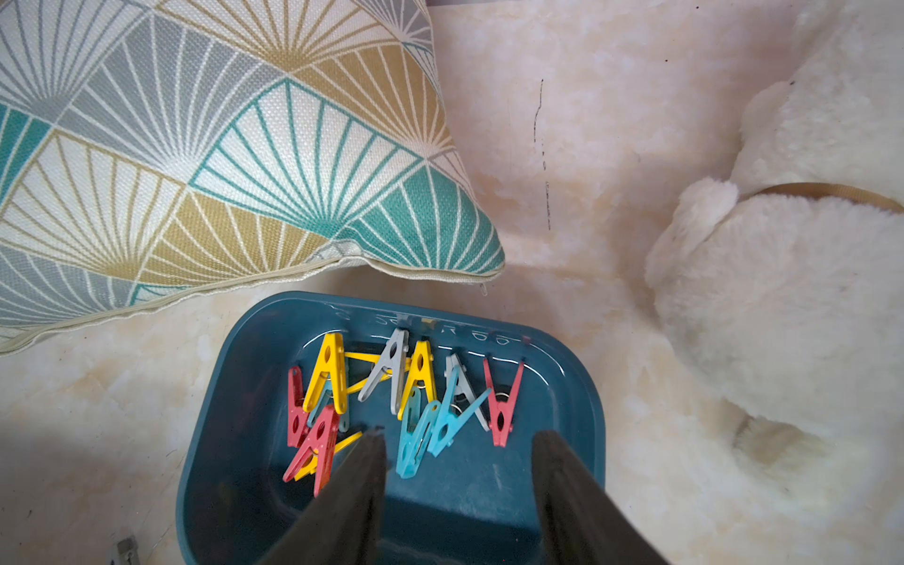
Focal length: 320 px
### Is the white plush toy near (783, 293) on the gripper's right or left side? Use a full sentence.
To grasp the white plush toy near (783, 293), the jaws have to slide right.

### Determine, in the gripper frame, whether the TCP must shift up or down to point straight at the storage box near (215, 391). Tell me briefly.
It's down.

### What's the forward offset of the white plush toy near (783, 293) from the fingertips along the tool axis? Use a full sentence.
The forward offset of the white plush toy near (783, 293) from the gripper's fingertips along the approach axis is 0.065 m.

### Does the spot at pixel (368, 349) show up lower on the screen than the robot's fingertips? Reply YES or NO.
NO.

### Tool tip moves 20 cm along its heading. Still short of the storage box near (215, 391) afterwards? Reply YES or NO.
NO

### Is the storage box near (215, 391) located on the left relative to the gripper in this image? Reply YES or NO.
YES

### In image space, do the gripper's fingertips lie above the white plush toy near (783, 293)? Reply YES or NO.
NO.

